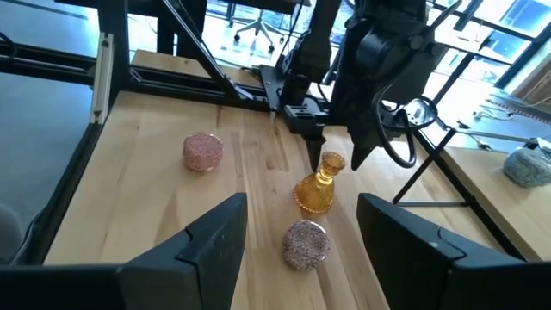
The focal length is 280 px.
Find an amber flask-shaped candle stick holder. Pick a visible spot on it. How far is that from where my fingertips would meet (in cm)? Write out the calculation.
Where the fingertips would meet: pixel (308, 202), depth ≈ 10.9 cm
Amber flask-shaped candle stick holder: pixel (314, 189), depth ≈ 45.3 cm
Forward = object depth - fingertip depth = 45.3 - 10.9 = 34.4 cm
Right of the fingertips ≈ 4.4 cm
Down from the fingertips ≈ 3.6 cm
Total distance = sqrt(forward^2 + right^2 + down^2) = sqrt(34.4^2 + 4.4^2 + 3.6^2) = 34.9 cm
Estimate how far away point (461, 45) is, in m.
2.449
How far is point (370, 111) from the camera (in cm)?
33.8
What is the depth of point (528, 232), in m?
0.340
